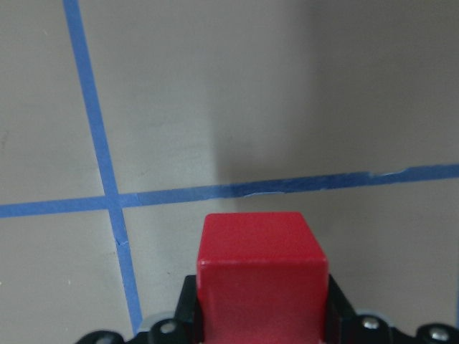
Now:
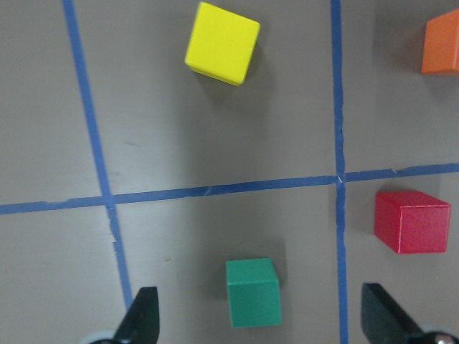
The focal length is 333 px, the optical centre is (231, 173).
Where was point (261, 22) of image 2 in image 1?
out of view
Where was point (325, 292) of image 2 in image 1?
out of view
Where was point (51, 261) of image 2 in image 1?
[359, 265]
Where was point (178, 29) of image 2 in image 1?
out of view
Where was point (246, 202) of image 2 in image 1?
out of view
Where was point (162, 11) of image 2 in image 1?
out of view
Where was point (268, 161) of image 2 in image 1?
out of view
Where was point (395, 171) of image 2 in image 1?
out of view
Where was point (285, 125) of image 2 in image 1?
out of view
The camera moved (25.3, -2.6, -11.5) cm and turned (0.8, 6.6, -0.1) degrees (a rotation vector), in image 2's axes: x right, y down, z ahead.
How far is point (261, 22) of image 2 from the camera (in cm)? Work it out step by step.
In image 1: out of view, so can't triangulate
Depth by eye ~ 30.9 cm
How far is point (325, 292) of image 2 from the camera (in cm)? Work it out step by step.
In image 1: out of view, so can't triangulate
Depth by eye ~ 37.1 cm
